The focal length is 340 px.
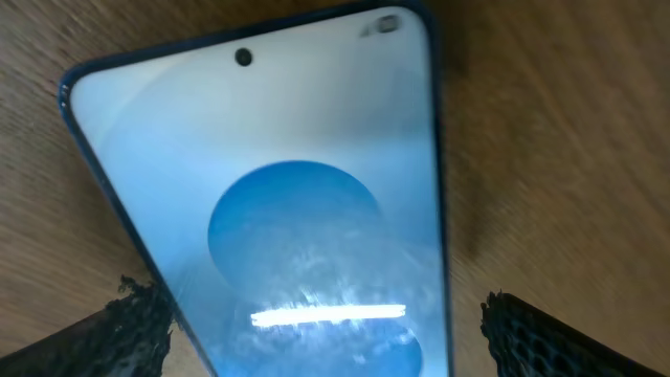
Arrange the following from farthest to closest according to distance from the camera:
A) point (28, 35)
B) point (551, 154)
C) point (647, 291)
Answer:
point (647, 291) → point (551, 154) → point (28, 35)

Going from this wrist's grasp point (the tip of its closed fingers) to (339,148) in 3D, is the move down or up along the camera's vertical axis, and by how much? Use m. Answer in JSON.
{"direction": "up", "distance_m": 0.045}

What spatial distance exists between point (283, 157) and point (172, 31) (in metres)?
0.04

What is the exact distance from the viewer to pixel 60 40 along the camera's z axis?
8.0cm

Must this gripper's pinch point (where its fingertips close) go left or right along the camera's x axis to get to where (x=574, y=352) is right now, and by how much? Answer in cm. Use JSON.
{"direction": "right", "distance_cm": 4.8}

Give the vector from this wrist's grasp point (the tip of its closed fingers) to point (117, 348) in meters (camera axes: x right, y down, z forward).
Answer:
(-0.050, 0.003, -0.017)

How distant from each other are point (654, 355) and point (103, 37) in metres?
0.26

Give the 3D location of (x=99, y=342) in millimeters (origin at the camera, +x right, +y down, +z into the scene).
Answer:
(-50, 33, 71)

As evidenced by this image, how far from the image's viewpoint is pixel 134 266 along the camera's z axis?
0.347 ft

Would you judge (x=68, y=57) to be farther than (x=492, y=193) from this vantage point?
No

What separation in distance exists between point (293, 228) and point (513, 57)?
81mm

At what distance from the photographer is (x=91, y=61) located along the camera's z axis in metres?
0.08

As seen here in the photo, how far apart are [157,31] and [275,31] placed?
0.03 meters

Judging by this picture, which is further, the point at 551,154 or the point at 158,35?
the point at 551,154

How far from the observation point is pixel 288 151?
0.09 metres

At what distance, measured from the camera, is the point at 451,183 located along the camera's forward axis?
11.0 centimetres

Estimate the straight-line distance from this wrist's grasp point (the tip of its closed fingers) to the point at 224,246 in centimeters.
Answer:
3.7

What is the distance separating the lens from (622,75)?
0.10 metres

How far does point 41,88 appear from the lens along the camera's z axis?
0.272ft

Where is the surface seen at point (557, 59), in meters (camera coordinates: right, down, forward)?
(0.065, -0.038, 0.099)

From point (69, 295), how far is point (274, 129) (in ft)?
0.28

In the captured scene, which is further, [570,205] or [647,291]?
[647,291]

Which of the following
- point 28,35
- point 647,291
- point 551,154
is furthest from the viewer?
point 647,291

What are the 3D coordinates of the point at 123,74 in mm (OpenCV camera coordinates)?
(-51, -27, 81)

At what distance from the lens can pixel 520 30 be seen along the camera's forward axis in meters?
0.09

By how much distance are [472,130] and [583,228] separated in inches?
2.58

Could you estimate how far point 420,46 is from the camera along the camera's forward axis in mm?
87
